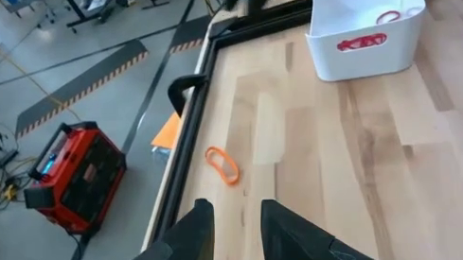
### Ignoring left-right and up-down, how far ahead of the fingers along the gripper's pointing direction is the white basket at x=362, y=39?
~0.320 meters

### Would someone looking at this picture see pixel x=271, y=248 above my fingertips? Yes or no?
no

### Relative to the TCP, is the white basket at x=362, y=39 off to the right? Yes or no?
yes

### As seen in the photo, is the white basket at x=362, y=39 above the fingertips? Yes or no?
yes

